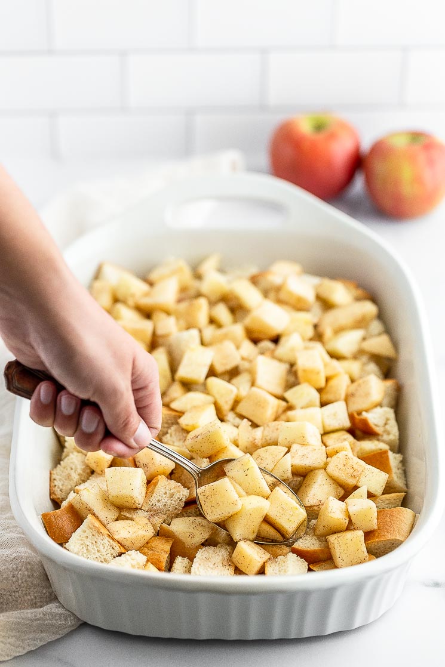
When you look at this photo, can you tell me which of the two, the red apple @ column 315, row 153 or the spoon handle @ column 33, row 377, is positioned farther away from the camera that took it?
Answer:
The red apple
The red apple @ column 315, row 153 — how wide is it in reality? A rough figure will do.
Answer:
79 mm
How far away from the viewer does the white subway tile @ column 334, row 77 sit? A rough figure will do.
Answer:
1118 mm
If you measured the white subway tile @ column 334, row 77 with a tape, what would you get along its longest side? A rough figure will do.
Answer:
138 mm
